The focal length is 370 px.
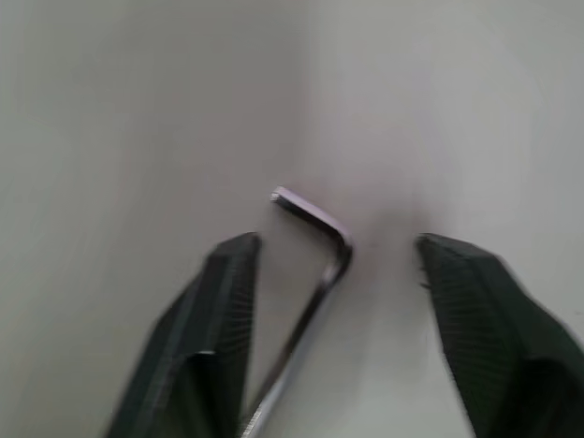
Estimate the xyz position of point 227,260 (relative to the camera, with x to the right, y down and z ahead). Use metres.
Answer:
(-0.014, 0.009, 0.081)

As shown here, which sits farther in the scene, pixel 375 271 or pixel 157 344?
pixel 375 271

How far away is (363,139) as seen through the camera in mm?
104

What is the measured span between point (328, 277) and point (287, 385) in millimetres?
30

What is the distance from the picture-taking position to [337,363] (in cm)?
10.0

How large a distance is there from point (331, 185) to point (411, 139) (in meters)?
0.026

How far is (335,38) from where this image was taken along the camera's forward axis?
106 millimetres

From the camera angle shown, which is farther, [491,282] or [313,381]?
[313,381]

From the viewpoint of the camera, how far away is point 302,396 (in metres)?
0.099

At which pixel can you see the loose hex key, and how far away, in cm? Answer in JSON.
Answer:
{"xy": [316, 219], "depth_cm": 10.3}

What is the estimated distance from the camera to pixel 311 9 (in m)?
0.105

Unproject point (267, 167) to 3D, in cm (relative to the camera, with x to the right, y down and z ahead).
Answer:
(-0.7, -1.4, 10.3)

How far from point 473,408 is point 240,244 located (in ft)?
0.196

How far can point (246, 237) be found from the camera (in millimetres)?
98

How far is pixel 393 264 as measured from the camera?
10.2 centimetres

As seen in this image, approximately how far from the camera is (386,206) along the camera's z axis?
0.103 m
